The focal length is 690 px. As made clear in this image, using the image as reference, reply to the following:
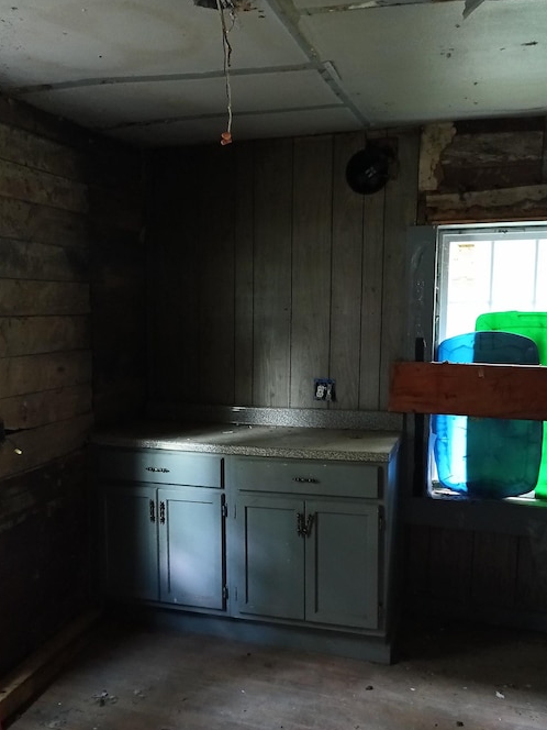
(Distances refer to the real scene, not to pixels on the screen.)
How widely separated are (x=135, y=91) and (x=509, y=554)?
2.62 meters

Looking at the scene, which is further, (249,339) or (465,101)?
(249,339)

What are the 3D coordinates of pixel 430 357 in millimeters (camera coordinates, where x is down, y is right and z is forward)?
(-32, 744, 3317)

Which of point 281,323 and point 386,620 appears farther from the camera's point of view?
point 281,323

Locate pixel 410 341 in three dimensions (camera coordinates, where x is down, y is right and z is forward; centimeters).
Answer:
(-11, 65, 334)

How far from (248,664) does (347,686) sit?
439 millimetres

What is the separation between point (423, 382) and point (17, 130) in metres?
2.02

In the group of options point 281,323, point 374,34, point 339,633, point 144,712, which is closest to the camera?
point 374,34

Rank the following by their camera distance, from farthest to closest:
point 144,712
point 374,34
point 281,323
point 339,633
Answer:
1. point 281,323
2. point 339,633
3. point 144,712
4. point 374,34

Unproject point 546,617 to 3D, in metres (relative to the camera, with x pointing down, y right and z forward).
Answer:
(1.19, 1.28, 3.24)

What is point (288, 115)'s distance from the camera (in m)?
3.04

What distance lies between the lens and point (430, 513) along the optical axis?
336 centimetres

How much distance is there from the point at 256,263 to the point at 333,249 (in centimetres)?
40

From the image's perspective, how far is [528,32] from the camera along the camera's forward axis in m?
2.10

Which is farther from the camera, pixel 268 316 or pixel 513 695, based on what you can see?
pixel 268 316

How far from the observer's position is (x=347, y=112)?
9.85 ft

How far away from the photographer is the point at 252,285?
355 centimetres

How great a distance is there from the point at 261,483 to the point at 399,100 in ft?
5.50

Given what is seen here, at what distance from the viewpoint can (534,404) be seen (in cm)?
299

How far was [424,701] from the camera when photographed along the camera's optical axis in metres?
2.66

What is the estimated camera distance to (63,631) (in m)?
3.03

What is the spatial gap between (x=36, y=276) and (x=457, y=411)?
1908 mm

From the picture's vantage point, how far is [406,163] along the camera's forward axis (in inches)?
130
